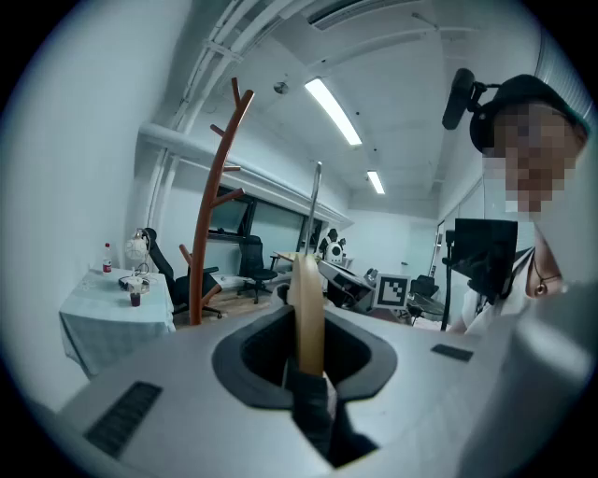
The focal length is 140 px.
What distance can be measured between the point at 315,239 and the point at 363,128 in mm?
3042

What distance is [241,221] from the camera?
8.568ft

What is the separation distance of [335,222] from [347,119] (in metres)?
3.169

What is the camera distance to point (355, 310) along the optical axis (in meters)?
0.253

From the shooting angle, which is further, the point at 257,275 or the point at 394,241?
the point at 394,241

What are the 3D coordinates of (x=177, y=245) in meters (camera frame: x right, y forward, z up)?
(-1.660, 1.564, -0.102)

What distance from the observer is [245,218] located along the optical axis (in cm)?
259.2

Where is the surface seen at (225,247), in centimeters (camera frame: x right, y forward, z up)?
(-132.6, 236.9, -18.5)

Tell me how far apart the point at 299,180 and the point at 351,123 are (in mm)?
1616

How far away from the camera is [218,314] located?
1468 millimetres

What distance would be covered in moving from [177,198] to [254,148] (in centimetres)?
137.4

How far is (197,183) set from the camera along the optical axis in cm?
161.4

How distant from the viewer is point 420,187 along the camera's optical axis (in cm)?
319.9

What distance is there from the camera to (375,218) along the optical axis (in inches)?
157.37

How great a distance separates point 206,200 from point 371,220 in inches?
178.26

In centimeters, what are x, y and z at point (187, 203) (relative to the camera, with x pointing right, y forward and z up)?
(-150.0, 157.6, 45.2)

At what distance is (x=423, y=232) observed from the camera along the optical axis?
3.125 m

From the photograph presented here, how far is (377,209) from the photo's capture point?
399.2 cm

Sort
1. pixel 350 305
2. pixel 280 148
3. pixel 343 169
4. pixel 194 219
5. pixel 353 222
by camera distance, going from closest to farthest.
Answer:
1. pixel 350 305
2. pixel 194 219
3. pixel 280 148
4. pixel 343 169
5. pixel 353 222

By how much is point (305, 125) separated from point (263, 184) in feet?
4.386

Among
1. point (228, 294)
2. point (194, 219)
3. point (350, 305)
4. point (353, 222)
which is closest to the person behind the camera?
point (350, 305)

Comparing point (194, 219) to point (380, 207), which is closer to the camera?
point (194, 219)
